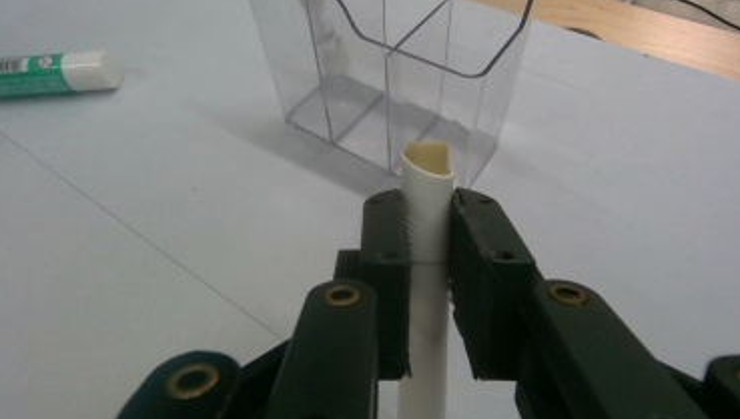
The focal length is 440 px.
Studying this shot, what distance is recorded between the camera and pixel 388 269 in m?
0.077

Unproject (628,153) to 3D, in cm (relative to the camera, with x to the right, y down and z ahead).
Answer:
(15.3, -3.3, 25.0)

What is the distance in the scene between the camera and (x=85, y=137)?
0.931ft

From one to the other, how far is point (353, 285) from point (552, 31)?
0.321 meters

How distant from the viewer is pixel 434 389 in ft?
0.360

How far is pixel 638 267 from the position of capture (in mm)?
209

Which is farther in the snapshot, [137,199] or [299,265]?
[137,199]

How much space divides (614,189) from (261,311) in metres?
0.199

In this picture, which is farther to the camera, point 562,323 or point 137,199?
point 137,199

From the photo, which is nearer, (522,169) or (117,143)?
(522,169)

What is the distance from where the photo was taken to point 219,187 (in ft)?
0.832

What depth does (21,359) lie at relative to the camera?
0.203 metres

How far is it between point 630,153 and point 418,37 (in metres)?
0.150

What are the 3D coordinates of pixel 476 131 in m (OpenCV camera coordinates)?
(0.048, -0.035, 0.195)

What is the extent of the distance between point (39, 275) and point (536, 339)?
9.92 inches

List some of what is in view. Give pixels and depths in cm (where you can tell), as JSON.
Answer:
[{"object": "white tube", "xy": [428, 189], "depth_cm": 9.6}, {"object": "clear organizer", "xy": [392, 61]}]

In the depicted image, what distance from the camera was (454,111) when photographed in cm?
18.7

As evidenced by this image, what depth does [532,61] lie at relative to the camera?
0.302 m
